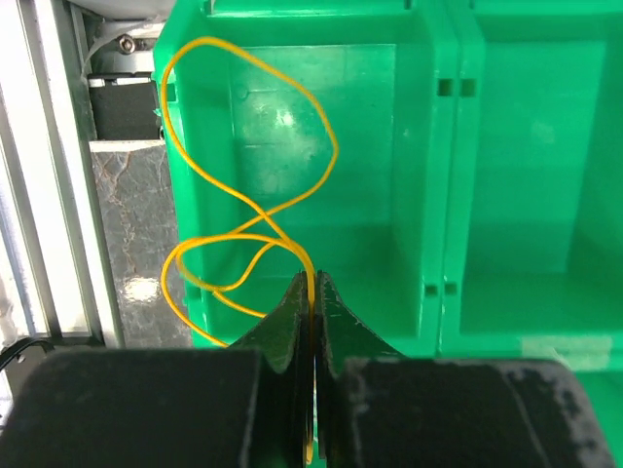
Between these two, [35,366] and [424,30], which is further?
[35,366]

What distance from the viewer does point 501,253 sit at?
254 mm

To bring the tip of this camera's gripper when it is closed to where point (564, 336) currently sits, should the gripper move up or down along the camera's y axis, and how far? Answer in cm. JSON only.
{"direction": "down", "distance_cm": 3.1}

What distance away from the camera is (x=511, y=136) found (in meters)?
0.23

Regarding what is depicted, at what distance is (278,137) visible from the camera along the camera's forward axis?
0.768ft

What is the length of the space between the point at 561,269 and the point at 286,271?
18.5 centimetres

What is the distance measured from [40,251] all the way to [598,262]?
364 mm

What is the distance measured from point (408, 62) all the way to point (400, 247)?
9.8 centimetres

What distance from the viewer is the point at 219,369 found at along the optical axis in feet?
0.11

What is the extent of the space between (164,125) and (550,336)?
204mm

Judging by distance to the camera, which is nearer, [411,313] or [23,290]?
[411,313]

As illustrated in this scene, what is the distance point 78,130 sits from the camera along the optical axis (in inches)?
9.17

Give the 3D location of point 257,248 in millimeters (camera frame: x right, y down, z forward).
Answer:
(-39, 9, 250)

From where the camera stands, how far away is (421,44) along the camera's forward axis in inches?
6.68

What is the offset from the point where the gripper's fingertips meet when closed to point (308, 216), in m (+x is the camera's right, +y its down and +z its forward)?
(-0.004, -0.031, 0.099)

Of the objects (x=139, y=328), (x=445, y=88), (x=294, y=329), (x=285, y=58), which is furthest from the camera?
(x=139, y=328)

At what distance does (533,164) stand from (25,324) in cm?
36.1

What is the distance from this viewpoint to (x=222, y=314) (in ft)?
0.67

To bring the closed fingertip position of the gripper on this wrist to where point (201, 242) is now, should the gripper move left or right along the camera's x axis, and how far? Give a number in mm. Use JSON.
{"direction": "left", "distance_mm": 53}

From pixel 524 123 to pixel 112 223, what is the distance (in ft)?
0.88

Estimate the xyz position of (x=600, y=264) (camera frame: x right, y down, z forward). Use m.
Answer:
(0.177, 0.019, 0.237)

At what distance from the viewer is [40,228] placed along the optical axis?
9.83 inches

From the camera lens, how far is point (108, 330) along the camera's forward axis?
271 millimetres

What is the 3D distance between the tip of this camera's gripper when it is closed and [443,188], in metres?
0.07

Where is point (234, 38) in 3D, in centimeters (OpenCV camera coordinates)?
(-4.5, -10.5, 20.4)

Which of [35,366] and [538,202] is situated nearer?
[538,202]

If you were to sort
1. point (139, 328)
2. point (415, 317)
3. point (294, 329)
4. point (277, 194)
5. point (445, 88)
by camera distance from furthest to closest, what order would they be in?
point (139, 328) → point (277, 194) → point (415, 317) → point (445, 88) → point (294, 329)
